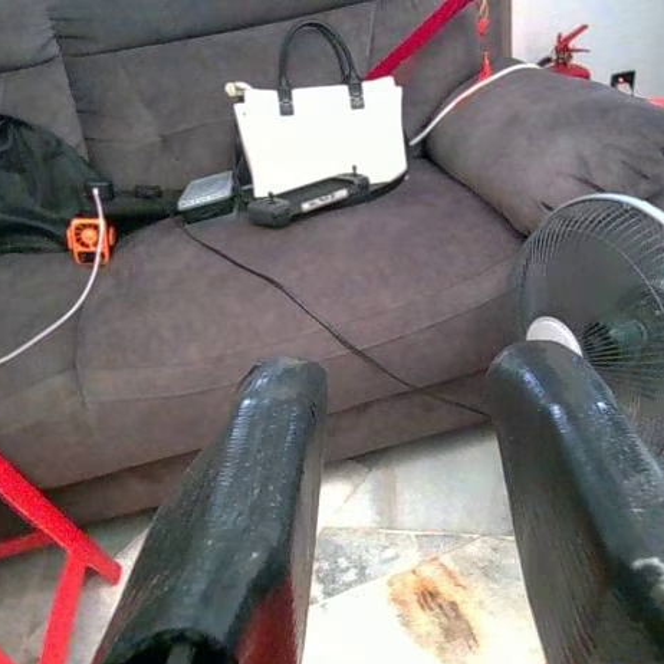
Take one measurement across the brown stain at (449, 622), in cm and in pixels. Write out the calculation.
Real span ≈ 10.5 cm
Endpoints: (417, 643), (478, 604)
Span in the image = √((478 − 417)² + (643 − 604)²) = 72 px
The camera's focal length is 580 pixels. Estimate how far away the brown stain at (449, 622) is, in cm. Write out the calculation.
Distance = focal length × real span / span in the image = 580 × 10.5 / 72 = 84.6 cm
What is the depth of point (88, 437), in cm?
81.7
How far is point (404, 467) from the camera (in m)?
1.079
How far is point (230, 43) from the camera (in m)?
1.108
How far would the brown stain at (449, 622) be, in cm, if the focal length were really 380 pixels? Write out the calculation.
Distance = focal length × real span / span in the image = 380 × 10.5 / 72 = 55.4 cm
